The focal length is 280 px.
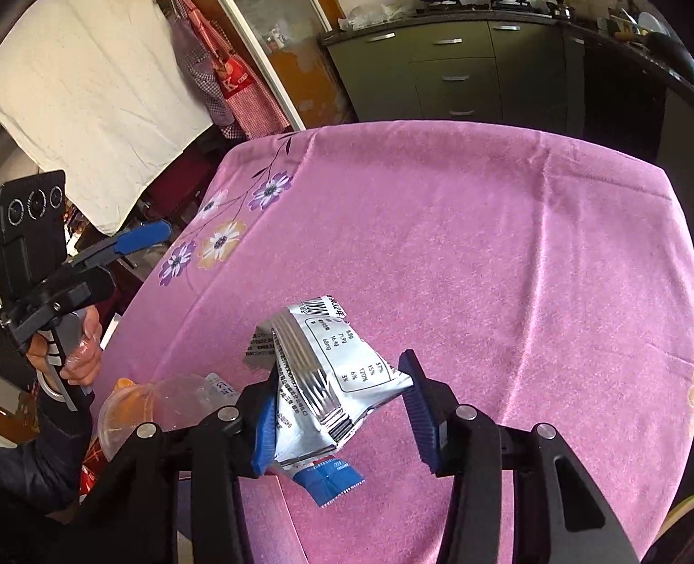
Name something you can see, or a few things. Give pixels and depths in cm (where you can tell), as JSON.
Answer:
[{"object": "crumpled silver snack wrapper", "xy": [319, 369], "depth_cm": 8.6}, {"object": "white cloth", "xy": [88, 98]}, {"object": "orange lid", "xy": [134, 410]}, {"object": "pink flowered tablecloth", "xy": [482, 246], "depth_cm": 17.4}]

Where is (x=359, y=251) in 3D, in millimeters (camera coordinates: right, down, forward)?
(9, -23, 211)

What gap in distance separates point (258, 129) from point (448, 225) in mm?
1235

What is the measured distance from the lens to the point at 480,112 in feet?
4.030

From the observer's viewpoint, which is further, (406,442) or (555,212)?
(555,212)

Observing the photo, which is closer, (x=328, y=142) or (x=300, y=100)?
(x=328, y=142)

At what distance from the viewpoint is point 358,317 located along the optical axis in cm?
17.8

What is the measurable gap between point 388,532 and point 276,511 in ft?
0.205

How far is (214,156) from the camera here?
4.887 ft

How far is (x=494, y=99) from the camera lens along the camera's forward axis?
1130 millimetres

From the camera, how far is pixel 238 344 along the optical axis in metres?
0.202

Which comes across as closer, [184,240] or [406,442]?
[406,442]

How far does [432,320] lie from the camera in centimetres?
15.9

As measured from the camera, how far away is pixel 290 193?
0.298 meters

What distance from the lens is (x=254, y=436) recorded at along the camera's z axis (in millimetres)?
67

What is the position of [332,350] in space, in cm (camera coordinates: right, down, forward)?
(-0.5, 2.3, 9.3)

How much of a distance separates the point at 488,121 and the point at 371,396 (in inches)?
66.95

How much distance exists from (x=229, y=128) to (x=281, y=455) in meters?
1.387
